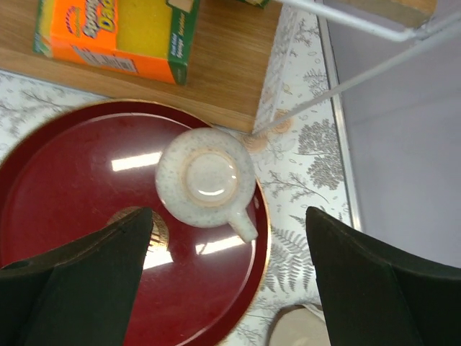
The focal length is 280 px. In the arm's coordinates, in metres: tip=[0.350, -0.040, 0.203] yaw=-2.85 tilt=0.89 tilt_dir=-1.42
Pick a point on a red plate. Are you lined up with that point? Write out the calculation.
Red plate: pixel (83, 169)
Going straight down, the gripper lands at: (210, 198)
Error right in the image ≈ -0.132 m
Error up in the image ≈ 0.027 m
Image right, in the arm's axes = (cos(yaw), sin(yaw)) = (cos(-2.85), sin(-2.85)) = (-0.958, -0.287)
Image up, in the arm's axes = (-sin(yaw), cos(yaw)) = (0.287, -0.958)
Move = error right × image right + error up × image up = -0.132 × (-0.958, -0.287) + 0.027 × (0.287, -0.958) = (0.134, 0.012) m
Target = tip + move = (0.350, -0.040) + (0.134, 0.012) = (0.484, -0.028) m
Distance to move = √(0.134² + 0.012²) = 0.135 m
Lined up (within 0.02 m)? 0.135 ≥ 0.02, so no
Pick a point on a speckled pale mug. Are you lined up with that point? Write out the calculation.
Speckled pale mug: pixel (205, 179)
Going straight down, the gripper lands at: (210, 198)
Error right in the image ≈ -0.005 m
Error up in the image ≈ 0.016 m
Image right, in the arm's axes = (cos(yaw), sin(yaw)) = (cos(-2.85), sin(-2.85)) = (-0.958, -0.287)
Image up, in the arm's axes = (-sin(yaw), cos(yaw)) = (0.287, -0.958)
Move = error right × image right + error up × image up = -0.005 × (-0.958, -0.287) + 0.016 × (0.287, -0.958) = (0.009, -0.014) m
Target = tip + move = (0.350, -0.040) + (0.009, -0.014) = (0.359, -0.054) m
Distance to move = √(0.009² + (-0.014)²) = 0.017 m
Lined up (within 0.02 m)? 0.017 < 0.02, so yes
